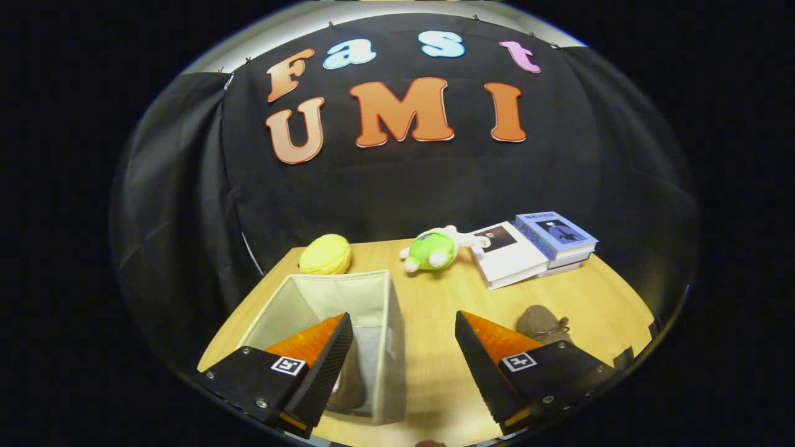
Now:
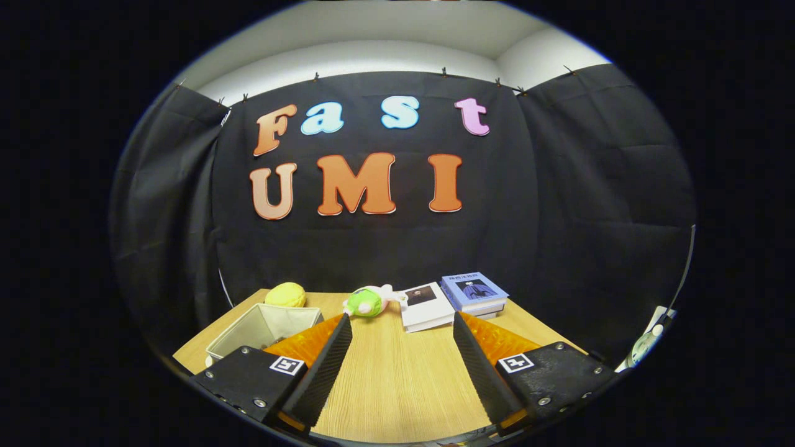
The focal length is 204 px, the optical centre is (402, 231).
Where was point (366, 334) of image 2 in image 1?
[439, 294]
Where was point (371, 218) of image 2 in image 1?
[425, 147]
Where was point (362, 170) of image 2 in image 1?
[408, 95]
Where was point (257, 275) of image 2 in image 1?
[287, 231]
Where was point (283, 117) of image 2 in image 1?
[299, 60]
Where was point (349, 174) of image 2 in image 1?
[392, 100]
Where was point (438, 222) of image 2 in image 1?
[503, 152]
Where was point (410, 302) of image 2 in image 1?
[487, 247]
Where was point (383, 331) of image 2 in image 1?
[459, 289]
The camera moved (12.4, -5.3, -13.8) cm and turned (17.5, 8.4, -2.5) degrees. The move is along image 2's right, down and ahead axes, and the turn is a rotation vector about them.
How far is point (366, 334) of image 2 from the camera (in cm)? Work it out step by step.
Same point in image 1: (439, 294)
Lens distortion: too large to triangulate
Estimated depth ~ 52.5 cm
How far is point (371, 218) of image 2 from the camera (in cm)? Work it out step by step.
Same point in image 1: (425, 147)
Lens distortion: too large to triangulate
Estimated depth ~ 88.1 cm
